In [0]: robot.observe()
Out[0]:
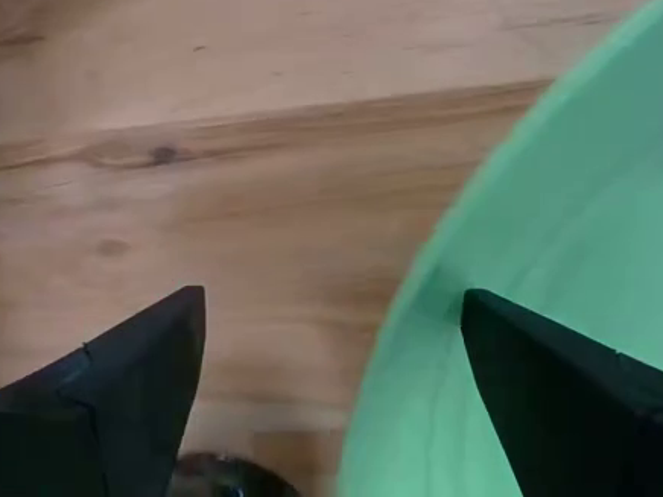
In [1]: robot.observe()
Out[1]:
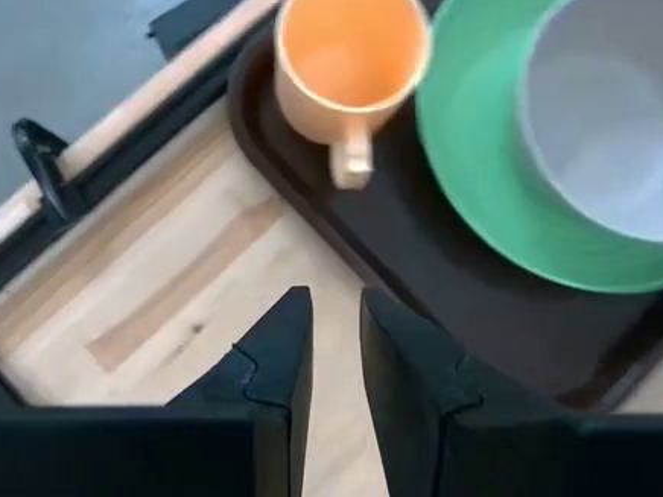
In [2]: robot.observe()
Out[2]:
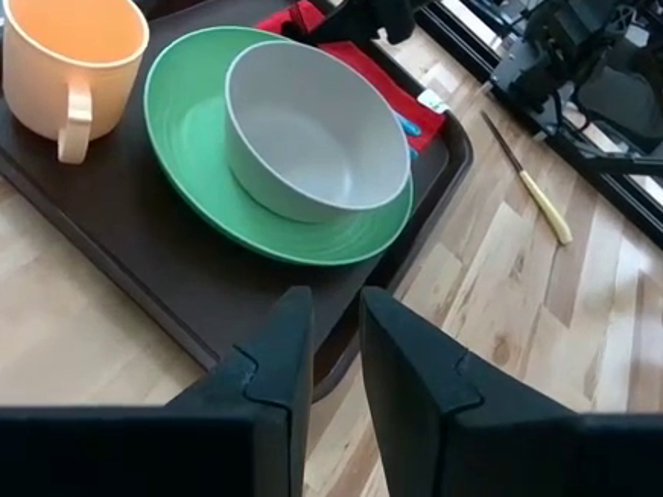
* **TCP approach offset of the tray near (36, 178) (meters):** 0.233
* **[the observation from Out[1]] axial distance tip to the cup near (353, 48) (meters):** 0.254
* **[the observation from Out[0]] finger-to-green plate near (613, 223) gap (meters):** 0.068
